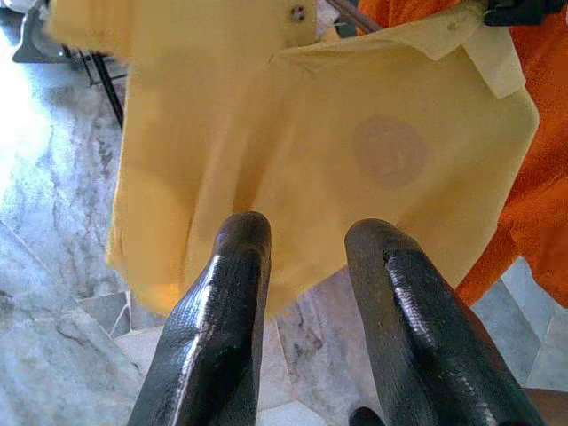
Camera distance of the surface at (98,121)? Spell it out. One hundred twelve centimetres
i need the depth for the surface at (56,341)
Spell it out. Seventy-four centimetres
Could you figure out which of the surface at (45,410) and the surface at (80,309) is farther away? The surface at (80,309)
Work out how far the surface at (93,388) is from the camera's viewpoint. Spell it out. Seventy centimetres
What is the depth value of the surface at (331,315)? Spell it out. Eighty-four centimetres
